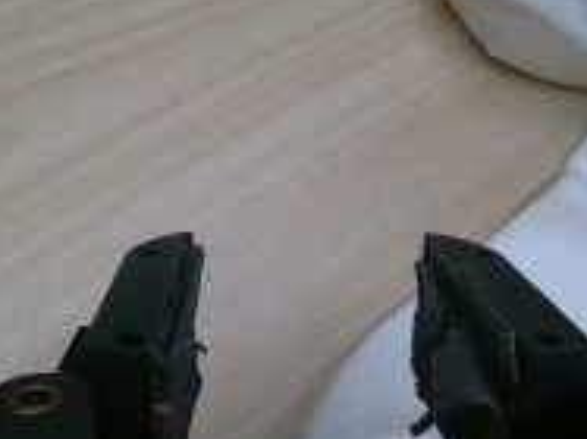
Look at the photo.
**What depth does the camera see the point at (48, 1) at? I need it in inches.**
Depth: 7.7 inches.

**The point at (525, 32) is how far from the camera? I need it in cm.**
Looks like 20.6 centimetres.

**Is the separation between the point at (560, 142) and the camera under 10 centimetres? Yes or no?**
No.

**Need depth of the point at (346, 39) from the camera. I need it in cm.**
It's 20.7 centimetres away.

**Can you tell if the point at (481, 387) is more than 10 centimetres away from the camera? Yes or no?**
No.

